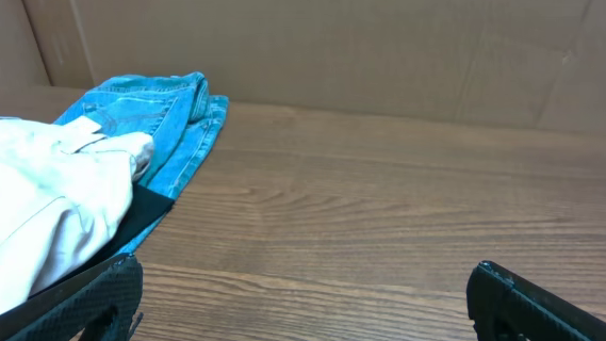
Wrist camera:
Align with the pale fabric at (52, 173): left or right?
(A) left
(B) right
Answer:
(A) left
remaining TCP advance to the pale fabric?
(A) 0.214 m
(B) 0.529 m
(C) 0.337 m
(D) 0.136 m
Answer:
(A) 0.214 m
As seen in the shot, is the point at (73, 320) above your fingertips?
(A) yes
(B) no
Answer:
(B) no
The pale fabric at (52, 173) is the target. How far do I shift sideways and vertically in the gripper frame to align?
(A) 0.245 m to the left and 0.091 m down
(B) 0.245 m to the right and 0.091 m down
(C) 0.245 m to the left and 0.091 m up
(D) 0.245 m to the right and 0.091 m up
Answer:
(A) 0.245 m to the left and 0.091 m down
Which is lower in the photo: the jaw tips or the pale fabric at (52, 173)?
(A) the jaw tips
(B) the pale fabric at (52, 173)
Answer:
(A) the jaw tips
